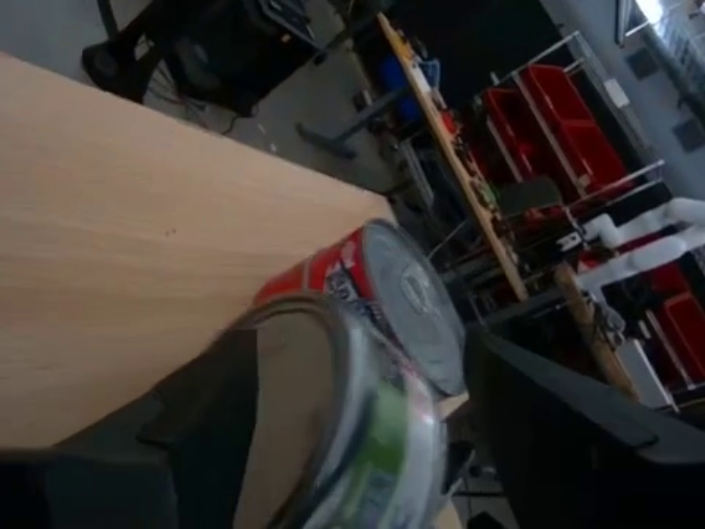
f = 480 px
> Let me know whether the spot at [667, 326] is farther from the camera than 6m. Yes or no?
no
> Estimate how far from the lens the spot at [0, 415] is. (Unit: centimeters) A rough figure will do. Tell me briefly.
Seen from the camera, the spot at [0, 415] lies at a depth of 11cm.
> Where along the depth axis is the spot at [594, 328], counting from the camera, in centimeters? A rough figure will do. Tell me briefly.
The spot at [594, 328] sits 219cm from the camera.
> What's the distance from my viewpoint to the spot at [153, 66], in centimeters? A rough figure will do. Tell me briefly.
The spot at [153, 66] has a depth from the camera of 173cm.
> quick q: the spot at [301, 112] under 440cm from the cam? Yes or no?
yes
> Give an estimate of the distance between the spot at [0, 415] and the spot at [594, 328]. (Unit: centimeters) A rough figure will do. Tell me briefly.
A straight line from the spot at [0, 415] to the spot at [594, 328] would be 240cm long.
